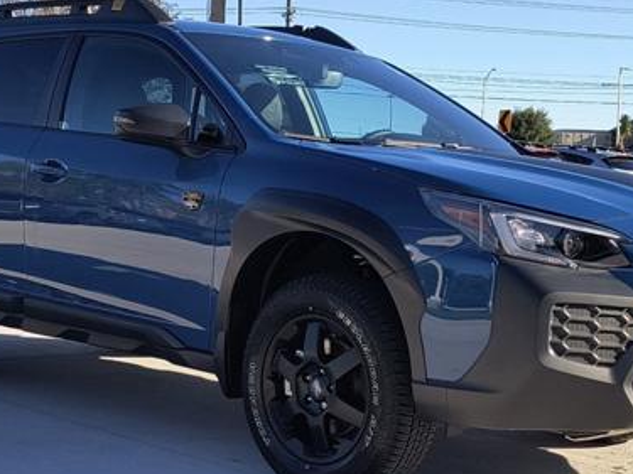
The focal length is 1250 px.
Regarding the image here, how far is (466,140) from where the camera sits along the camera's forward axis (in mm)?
5888

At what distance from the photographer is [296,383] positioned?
4.90m

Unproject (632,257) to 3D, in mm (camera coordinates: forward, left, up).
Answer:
(4324, -1089, -70)

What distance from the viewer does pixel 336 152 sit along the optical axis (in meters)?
4.89

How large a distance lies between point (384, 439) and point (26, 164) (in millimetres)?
2451

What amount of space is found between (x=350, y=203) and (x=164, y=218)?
1009mm

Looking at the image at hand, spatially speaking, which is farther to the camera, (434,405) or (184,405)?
(184,405)

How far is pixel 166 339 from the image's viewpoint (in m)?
5.33

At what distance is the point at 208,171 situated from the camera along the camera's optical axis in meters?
5.22

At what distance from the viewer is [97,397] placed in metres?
6.79

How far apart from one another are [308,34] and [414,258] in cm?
252

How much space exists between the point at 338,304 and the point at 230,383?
2.48ft

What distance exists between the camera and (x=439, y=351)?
438 centimetres

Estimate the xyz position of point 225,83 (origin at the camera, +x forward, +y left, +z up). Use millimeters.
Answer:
(5386, 391, 658)

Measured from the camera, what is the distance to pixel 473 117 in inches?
250

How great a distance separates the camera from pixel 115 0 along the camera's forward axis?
20.1ft

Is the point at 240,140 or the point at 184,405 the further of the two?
the point at 184,405

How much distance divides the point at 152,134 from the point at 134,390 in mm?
2278

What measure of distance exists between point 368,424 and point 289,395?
0.45 meters

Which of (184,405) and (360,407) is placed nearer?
(360,407)

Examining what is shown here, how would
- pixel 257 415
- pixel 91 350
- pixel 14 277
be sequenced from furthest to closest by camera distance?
pixel 91 350 > pixel 14 277 > pixel 257 415

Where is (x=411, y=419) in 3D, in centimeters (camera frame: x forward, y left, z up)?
(457, -35, -67)

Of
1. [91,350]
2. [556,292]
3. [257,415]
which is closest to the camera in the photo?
[556,292]
